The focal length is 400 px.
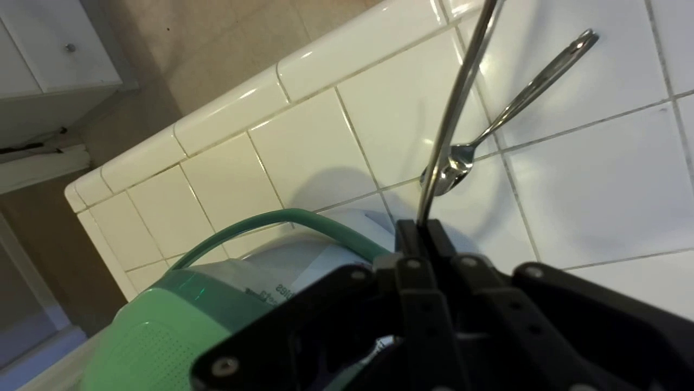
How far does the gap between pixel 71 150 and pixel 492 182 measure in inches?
87.29

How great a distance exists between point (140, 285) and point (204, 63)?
1286mm

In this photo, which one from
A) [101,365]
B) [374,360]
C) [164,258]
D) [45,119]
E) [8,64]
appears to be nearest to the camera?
[374,360]

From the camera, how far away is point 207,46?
5.270 feet

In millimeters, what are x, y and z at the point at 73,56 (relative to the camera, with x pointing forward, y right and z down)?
(1464, -1018, -521)

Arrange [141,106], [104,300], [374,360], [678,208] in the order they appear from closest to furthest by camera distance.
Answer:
[374,360] → [678,208] → [141,106] → [104,300]

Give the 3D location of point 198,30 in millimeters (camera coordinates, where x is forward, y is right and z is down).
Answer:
(1594, -607, -671)

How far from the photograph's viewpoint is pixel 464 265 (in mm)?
128

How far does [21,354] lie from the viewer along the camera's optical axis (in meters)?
2.67

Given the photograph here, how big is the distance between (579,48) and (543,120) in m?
0.05

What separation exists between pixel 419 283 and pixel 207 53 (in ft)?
5.67

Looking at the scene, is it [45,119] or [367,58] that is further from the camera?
[45,119]

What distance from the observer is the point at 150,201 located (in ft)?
1.68

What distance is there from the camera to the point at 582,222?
31.8 cm

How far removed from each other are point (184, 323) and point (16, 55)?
1.58 meters

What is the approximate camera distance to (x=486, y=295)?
0.10 m

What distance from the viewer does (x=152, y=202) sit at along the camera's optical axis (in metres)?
0.51

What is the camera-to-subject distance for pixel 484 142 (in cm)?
32.5

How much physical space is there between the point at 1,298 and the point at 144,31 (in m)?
2.19

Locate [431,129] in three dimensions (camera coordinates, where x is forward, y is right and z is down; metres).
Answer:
(0.337, 0.069, -0.058)

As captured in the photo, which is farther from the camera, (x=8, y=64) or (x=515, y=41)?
(x=8, y=64)

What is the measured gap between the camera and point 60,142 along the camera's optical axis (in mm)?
1915

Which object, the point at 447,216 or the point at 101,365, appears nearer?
the point at 101,365
